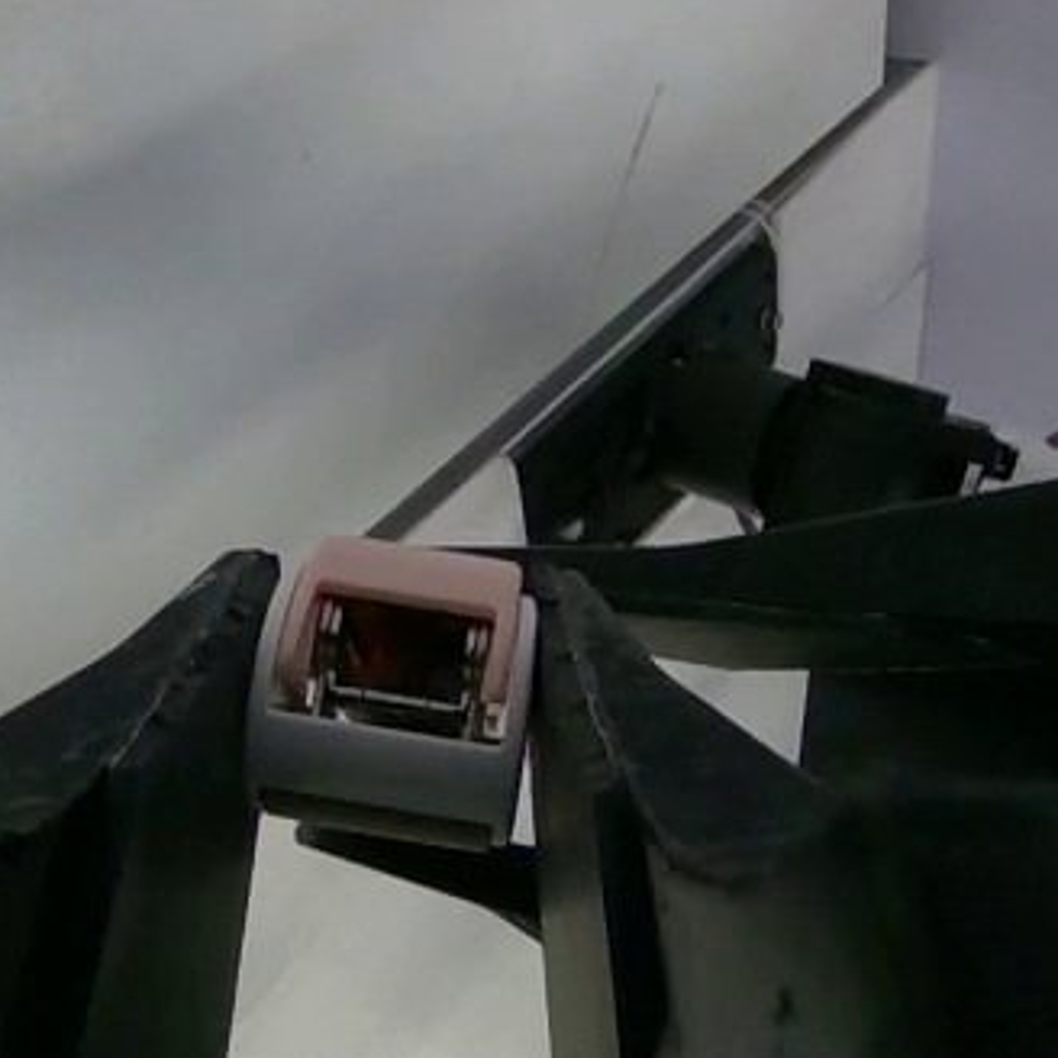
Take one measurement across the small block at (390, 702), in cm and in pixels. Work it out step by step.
Physical span ≈ 2.8 cm
Edges: (372, 832), (413, 548)
Apparent span = √((413 - 372)² + (832 - 548)²) = 287 px
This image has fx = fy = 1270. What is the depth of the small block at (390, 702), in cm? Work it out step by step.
Depth = focal length × physical span / apparent span = 1270 × 2.8 / 287 = 12.4 cm
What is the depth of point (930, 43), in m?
0.70
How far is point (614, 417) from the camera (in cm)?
53.3
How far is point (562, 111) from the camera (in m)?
0.46
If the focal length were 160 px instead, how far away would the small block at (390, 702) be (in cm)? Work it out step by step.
Depth = focal length × physical span / apparent span = 160 × 2.8 / 287 = 1.6 cm
